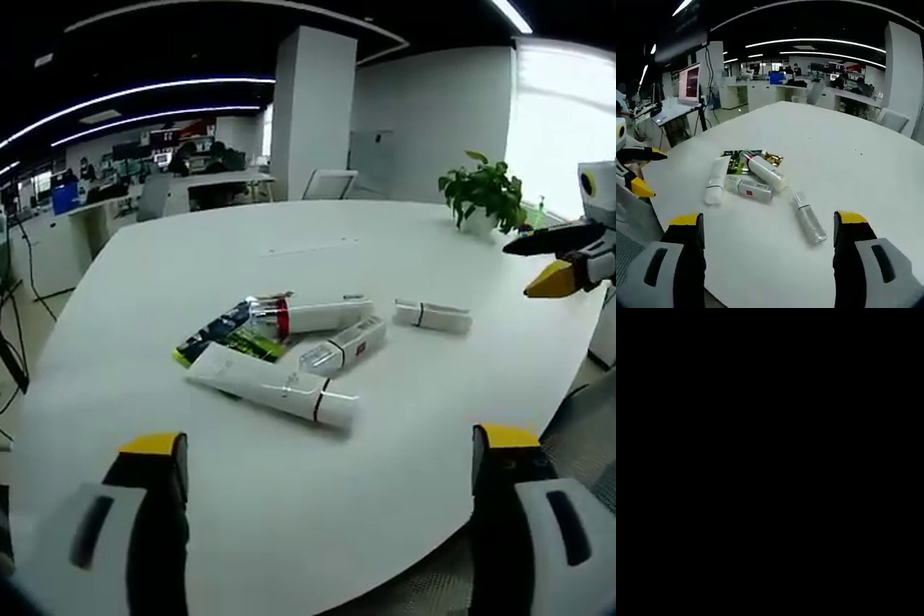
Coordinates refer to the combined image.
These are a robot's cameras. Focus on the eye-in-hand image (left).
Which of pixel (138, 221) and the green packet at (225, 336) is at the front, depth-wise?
That would be the green packet at (225, 336).
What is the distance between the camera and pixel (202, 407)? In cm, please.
The depth is 25.2 cm.
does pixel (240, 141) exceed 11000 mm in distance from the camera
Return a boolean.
False
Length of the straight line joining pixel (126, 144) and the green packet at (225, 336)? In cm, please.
About 599.3 cm apart.
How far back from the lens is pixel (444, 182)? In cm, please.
90.4 cm, roughly.
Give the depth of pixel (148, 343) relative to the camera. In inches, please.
The depth is 13.0 in.
